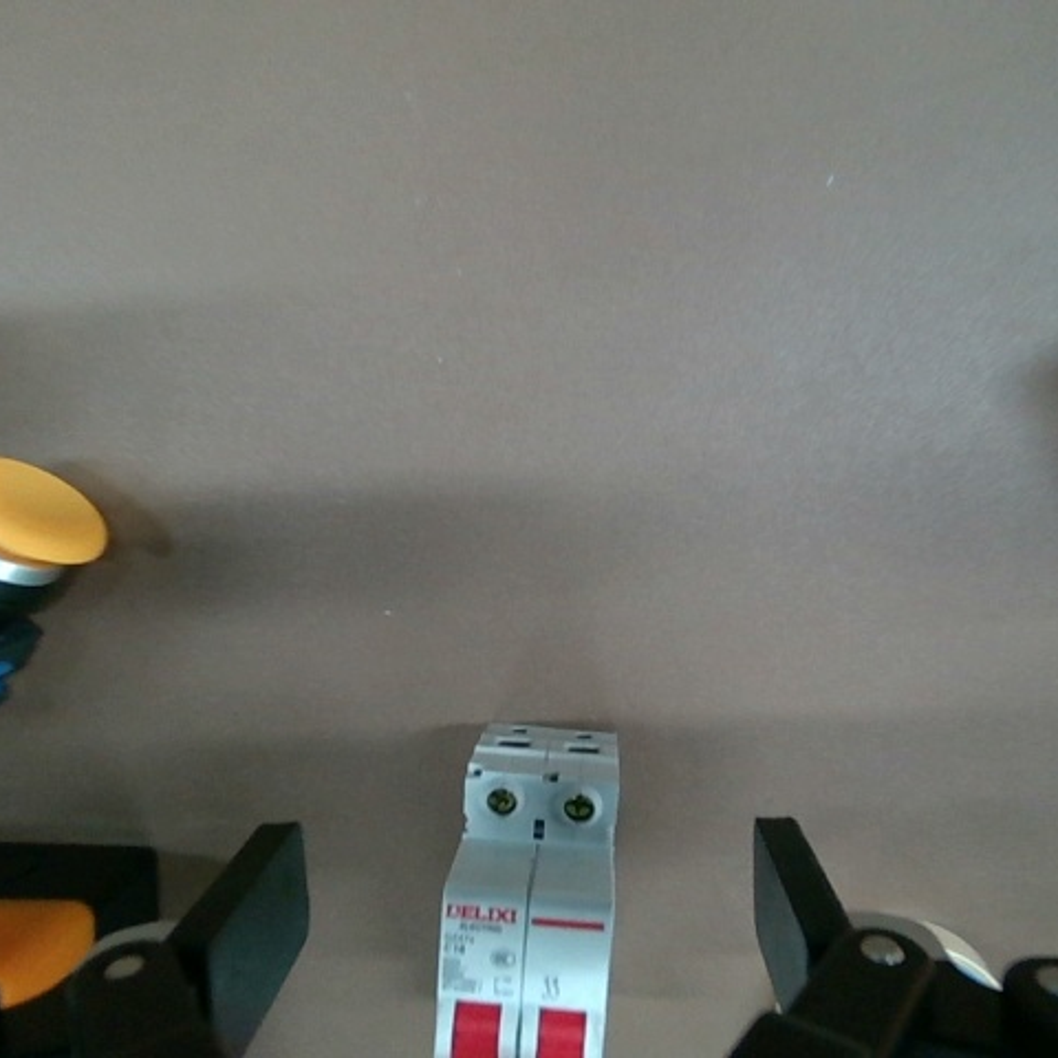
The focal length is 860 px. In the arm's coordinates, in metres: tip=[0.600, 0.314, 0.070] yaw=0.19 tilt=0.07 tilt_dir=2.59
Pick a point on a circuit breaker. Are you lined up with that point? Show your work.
Circuit breaker: at (538, 893)
Where the gripper would land: (547, 769)
Error right in the image: about -0.001 m
Error up in the image: about -0.019 m
Image right, in the arm's axes = (cos(yaw), sin(yaw)) = (cos(0.19), sin(0.19)) = (0.982, 0.189)
Image up, in the arm's axes = (-sin(yaw), cos(yaw)) = (-0.189, 0.982)
Move = error right * image right + error up * image up = -0.001 * (0.982, 0.189) + (-0.019) * (-0.189, 0.982) = (0.003, -0.019) m
Target = tip + move = (0.600, 0.314) + (0.003, -0.019) = (0.603, 0.295) m
Distance to move = sqrt(0.003^2 + (-0.019)^2) = 0.019 m
Lined up (within 0.02 m)? 0.019 < 0.02, so yes
